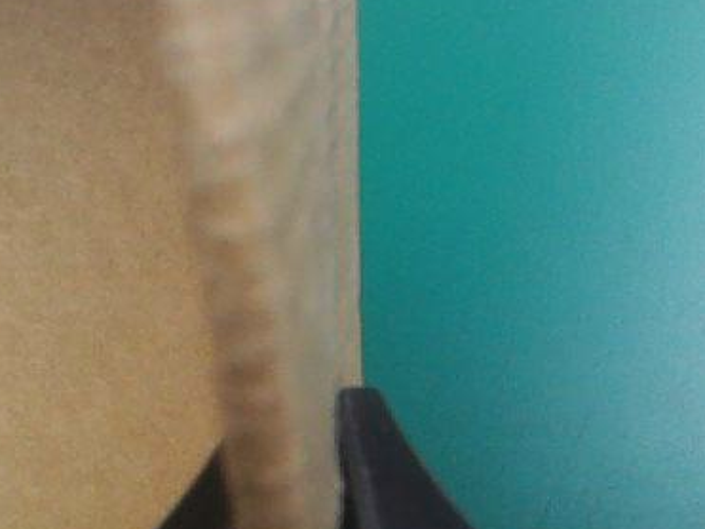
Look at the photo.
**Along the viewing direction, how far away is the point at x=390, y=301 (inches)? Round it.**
Somewhere near 20 in.

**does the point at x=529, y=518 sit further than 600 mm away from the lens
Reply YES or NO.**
NO

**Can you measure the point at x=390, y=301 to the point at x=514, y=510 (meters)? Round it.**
Approximately 0.12 m.

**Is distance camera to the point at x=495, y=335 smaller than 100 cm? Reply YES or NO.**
YES

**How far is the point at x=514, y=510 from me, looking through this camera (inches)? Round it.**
About 18 in.

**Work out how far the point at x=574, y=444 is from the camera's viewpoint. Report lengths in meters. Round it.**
0.45 m, roughly.

